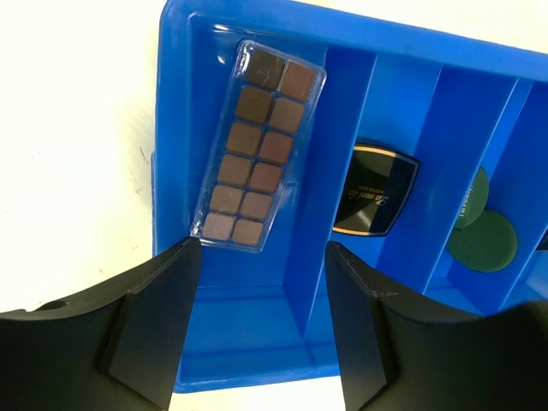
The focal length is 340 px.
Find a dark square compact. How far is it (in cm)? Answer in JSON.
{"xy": [374, 191], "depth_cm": 22.9}
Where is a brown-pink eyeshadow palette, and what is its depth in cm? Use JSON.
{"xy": [258, 150], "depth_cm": 21.1}
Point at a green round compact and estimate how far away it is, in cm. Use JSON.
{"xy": [484, 241], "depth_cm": 26.6}
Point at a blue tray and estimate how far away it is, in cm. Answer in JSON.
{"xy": [342, 26], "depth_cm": 12.0}
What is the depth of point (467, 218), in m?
0.262
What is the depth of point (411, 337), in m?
0.053
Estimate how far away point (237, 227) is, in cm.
23.1
